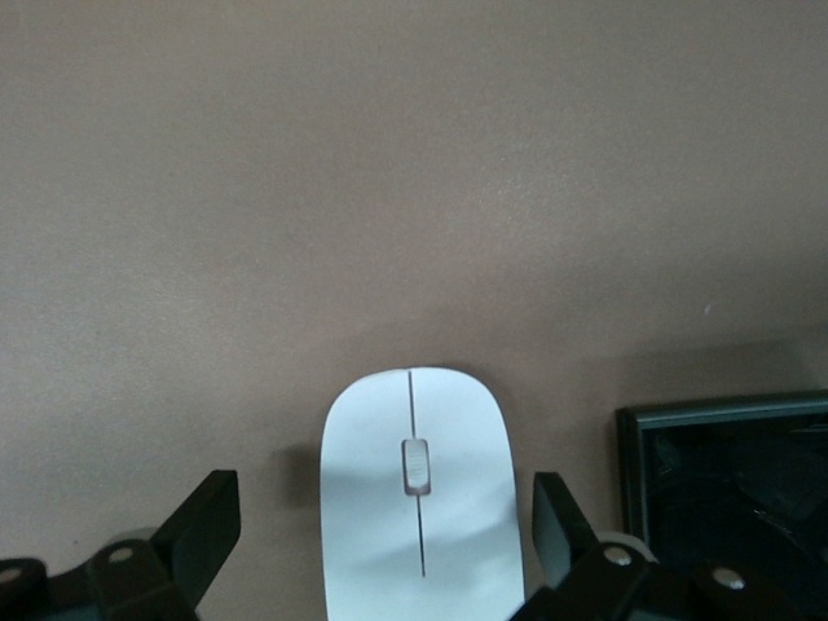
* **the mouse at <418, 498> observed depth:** 5.4 inches
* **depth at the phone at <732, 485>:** 5.9 inches
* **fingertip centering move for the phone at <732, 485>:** Right: 4.2 inches / up: 0.5 inches
